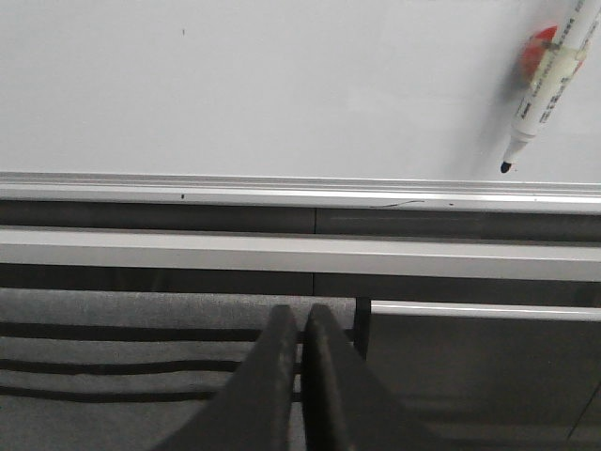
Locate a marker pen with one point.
(547, 79)
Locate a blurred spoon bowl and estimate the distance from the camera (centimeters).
I don't see the blurred spoon bowl anywhere in the frame.
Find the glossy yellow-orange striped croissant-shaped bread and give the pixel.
I don't see any glossy yellow-orange striped croissant-shaped bread in this image.
